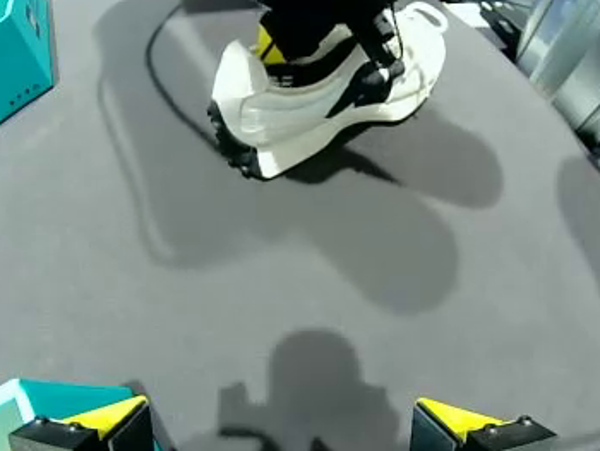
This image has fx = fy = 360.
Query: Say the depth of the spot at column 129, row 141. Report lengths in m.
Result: About 0.349 meters
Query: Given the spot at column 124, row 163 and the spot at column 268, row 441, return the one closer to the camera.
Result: The spot at column 268, row 441
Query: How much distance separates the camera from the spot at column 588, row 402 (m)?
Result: About 0.252 meters
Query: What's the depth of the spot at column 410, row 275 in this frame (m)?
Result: About 0.301 meters
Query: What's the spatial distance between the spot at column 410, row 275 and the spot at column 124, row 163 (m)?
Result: About 0.296 meters
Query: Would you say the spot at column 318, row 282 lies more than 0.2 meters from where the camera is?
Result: Yes
